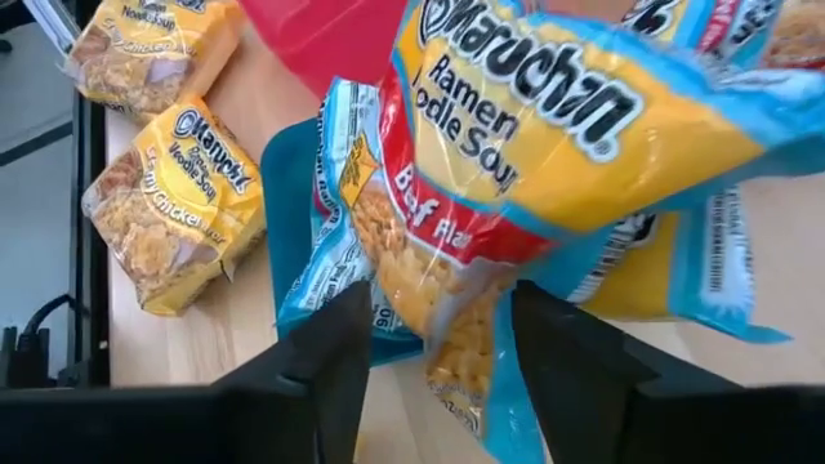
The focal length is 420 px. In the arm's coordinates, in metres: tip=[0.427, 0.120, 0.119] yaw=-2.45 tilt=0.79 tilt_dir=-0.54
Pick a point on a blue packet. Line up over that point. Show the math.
Blue packet: pixel (542, 143)
Going straight down, the gripper lands at: (451, 302)
Offset right in the image ≈ 0.026 m
Offset up in the image ≈ 0.024 m
Image right, in the arm's axes = (cos(yaw), sin(yaw)) = (cos(-2.45), sin(-2.45)) = (-0.770, -0.638)
Image up, in the arm's axes = (-sin(yaw), cos(yaw)) = (0.638, -0.770)
Move = offset right × image right + offset up × image up = 0.026 × (-0.770, -0.638) + 0.024 × (0.638, -0.770) = (-0.005, -0.035) m
Target = tip + move = (0.427, 0.120) + (-0.005, -0.035) = (0.422, 0.085) m
Length of the move = √((-0.005)² + (-0.035)²) = 0.035 m
Already lined up (within 0.02 m)? 0.035 ≥ 0.02, so no
